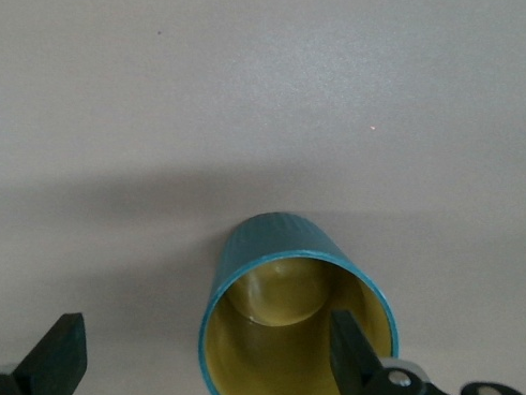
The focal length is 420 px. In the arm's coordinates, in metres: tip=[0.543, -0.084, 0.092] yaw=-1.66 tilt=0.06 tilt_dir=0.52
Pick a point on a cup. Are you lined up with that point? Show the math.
Cup: pixel (297, 322)
Going straight down, the gripper lands at: (209, 312)
Error right in the image ~ 0.047 m
Error up in the image ~ -0.045 m
Image right, in the arm's axes = (cos(yaw), sin(yaw)) = (cos(-1.66), sin(-1.66)) = (-0.089, -0.996)
Image up, in the arm's axes = (-sin(yaw), cos(yaw)) = (0.996, -0.089)
Move = error right * image right + error up * image up = 0.047 * (-0.089, -0.996) + (-0.045) * (0.996, -0.089) = (-0.049, -0.043) m
New position = tip + move = (0.543, -0.084) + (-0.049, -0.043) = (0.494, -0.127) m
Distance to move = sqrt((-0.049)**2 + (-0.043)**2) = 0.065 m
Lined up (within 0.02 m)? 0.065 >= 0.02, so no
